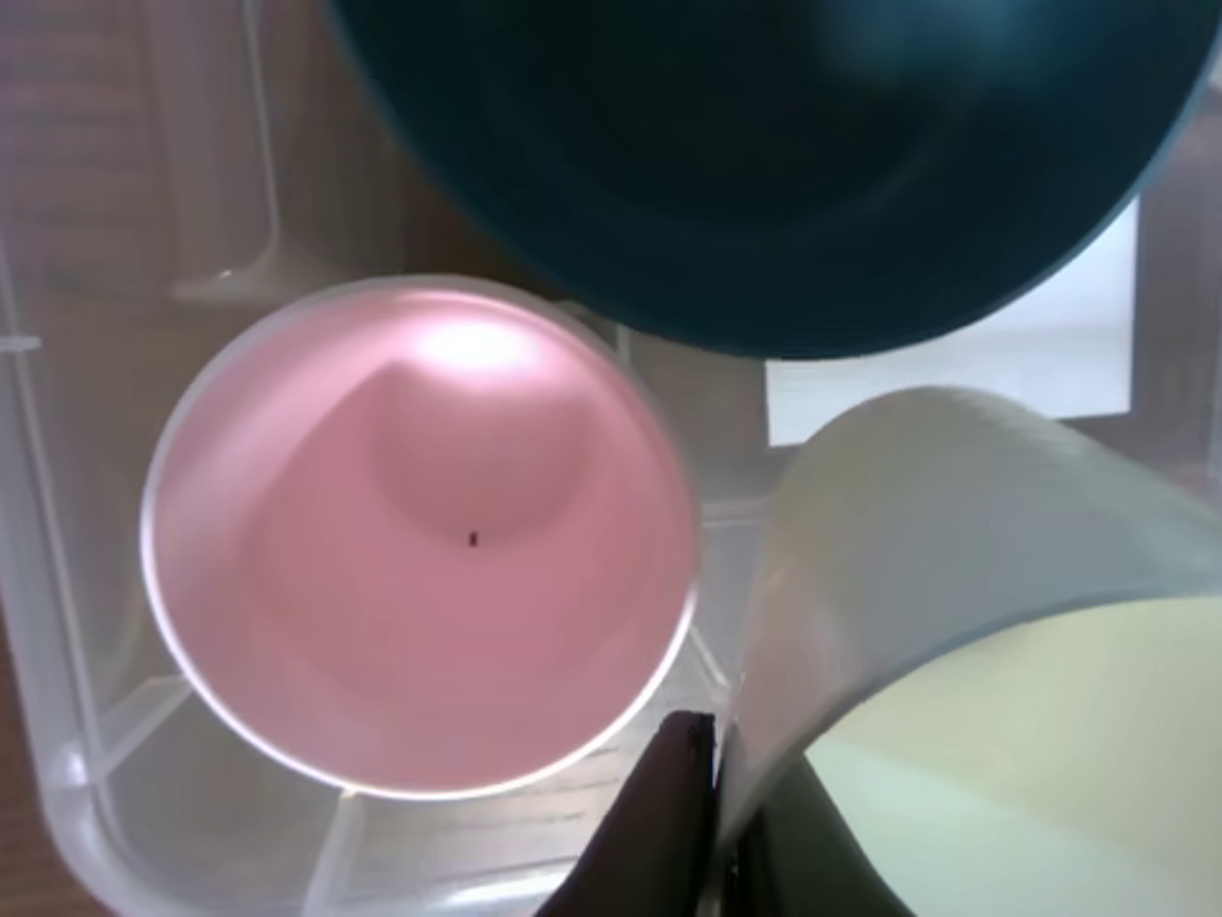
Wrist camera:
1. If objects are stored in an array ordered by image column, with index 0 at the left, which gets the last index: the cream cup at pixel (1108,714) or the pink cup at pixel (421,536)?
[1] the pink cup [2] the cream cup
[2] the cream cup
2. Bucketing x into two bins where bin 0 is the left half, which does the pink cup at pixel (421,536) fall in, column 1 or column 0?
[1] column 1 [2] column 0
[2] column 0
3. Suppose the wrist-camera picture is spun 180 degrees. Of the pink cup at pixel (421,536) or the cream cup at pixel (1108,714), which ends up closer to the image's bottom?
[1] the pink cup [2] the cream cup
[1] the pink cup
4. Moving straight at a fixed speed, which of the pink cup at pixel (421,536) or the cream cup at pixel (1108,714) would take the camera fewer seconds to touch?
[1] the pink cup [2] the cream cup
[2] the cream cup
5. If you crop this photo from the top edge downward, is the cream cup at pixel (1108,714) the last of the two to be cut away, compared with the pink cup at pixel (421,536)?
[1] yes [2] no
[1] yes
